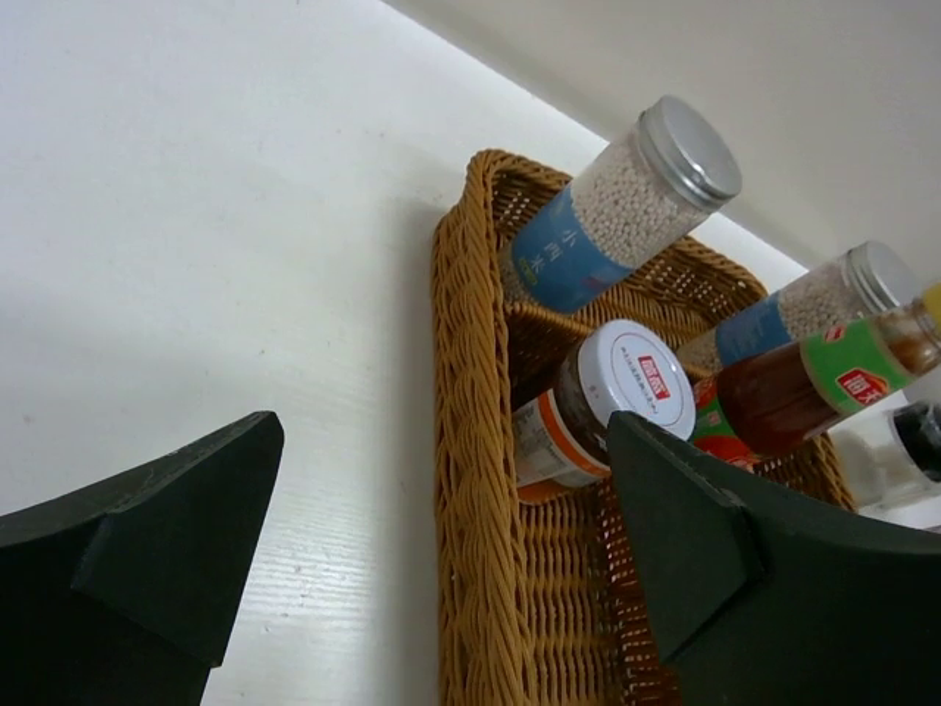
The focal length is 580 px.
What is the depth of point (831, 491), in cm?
38.1
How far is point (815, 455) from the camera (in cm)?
39.6
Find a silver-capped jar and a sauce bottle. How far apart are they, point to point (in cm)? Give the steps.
Silver-capped jar: at (668, 175), depth ≈ 25.5 cm
Sauce bottle: at (780, 397), depth ≈ 27.5 cm
Offset across the image ≈ 11.8 cm
Depth offset = 27.5 - 25.5 = 2.0 cm
Straight-line distance = √(offset across the image² + depth offset²) = √(11.8² + 2.0²) = 12.0 cm
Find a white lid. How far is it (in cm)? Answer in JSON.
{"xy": [628, 371], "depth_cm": 24.5}
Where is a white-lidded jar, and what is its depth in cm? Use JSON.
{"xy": [863, 283], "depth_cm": 32.8}
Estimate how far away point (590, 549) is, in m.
0.312
